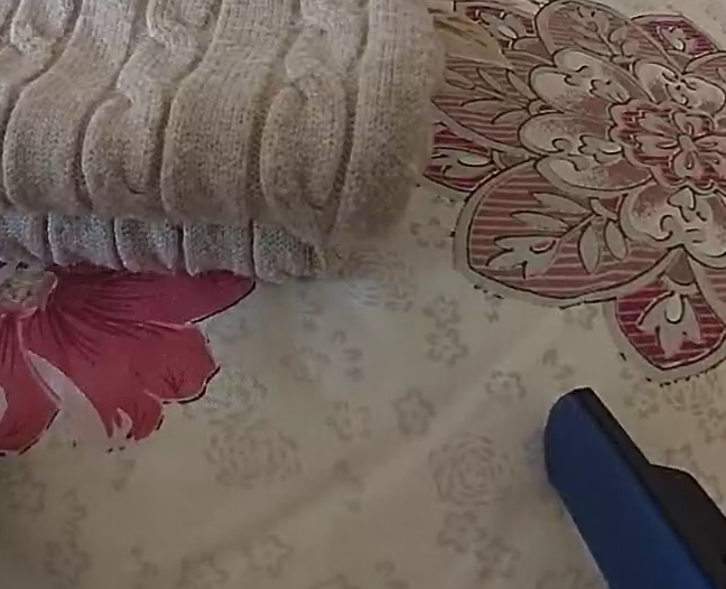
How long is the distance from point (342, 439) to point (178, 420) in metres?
0.029

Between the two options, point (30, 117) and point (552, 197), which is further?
point (552, 197)

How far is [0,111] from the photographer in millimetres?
99

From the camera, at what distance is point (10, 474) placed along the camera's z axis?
107 millimetres

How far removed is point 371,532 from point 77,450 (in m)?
0.052

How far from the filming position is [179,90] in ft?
0.333

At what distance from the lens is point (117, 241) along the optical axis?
0.118m

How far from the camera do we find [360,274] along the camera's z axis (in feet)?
0.453

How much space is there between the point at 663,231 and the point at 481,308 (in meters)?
0.054

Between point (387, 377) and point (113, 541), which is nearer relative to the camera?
point (113, 541)

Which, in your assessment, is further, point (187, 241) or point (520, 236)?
point (520, 236)

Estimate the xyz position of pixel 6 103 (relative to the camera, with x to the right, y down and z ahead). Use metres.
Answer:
(-0.058, -0.031, 0.100)

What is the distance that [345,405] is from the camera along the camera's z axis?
12.3cm

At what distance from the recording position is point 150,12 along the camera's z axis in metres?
0.112

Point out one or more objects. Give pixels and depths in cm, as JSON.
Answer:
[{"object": "bedspread", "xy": [707, 151], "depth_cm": 16.9}]

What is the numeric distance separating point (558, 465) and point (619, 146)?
8.9 centimetres

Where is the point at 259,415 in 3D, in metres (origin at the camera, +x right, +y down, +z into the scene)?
(-0.018, 0.022, 0.120)

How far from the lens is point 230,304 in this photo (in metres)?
0.131
